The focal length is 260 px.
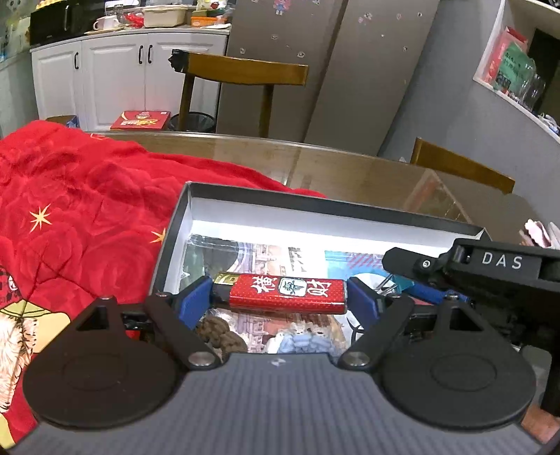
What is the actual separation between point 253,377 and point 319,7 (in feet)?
4.07

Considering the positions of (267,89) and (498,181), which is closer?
(498,181)

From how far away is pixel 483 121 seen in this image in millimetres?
804

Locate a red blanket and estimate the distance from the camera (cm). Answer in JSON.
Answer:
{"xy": [81, 196], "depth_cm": 19.8}

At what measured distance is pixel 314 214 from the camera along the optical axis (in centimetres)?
21.4

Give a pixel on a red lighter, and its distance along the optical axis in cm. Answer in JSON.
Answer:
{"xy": [287, 292], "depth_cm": 14.2}

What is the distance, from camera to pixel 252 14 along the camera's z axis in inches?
33.06

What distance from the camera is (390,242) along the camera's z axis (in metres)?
0.23

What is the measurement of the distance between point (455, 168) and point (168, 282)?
29.37 inches

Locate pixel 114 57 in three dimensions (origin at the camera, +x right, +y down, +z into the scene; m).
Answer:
(-0.968, -0.954, 1.081)

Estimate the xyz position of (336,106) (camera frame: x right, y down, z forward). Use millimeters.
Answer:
(280, -569, 1207)

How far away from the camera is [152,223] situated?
0.20 m

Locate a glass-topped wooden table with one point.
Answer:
(350,168)

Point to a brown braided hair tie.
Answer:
(221, 333)

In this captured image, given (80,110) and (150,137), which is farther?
(80,110)

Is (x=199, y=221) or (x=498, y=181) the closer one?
(x=199, y=221)

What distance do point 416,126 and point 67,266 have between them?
1.49 metres

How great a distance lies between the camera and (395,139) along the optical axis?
1.39m

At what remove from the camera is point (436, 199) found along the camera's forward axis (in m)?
0.38

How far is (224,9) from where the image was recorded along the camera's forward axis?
45.83 inches

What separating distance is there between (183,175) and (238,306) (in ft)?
0.48
